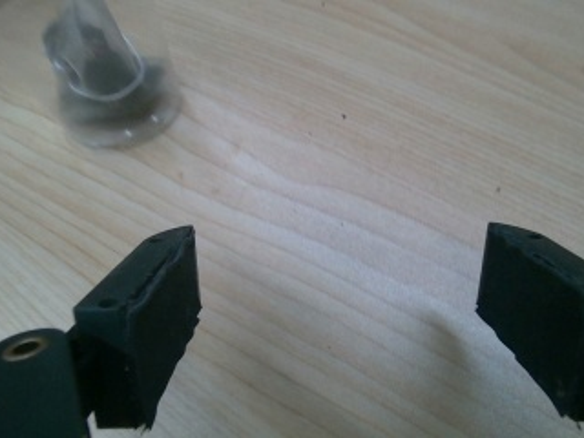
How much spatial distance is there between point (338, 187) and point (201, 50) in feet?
0.331

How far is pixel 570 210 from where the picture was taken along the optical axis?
0.424 ft

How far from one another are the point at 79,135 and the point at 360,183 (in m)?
0.112

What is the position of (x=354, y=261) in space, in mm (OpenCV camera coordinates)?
(20, 14, 126)

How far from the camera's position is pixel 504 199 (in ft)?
0.438

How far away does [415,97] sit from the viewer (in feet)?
0.529

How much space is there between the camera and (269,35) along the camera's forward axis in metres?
0.190

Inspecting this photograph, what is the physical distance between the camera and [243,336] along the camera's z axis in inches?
4.61

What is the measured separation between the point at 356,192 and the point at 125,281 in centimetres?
8.9

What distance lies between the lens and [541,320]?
0.072m

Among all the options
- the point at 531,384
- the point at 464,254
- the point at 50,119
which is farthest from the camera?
the point at 50,119

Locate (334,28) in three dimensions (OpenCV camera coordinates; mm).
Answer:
(21, -92, 189)

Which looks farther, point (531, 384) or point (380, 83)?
point (380, 83)

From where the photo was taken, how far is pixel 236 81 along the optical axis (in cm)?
17.5

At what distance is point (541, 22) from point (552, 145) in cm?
7.7

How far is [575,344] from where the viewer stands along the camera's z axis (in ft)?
0.208

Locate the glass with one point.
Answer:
[103, 77]

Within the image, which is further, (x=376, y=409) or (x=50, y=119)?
(x=50, y=119)
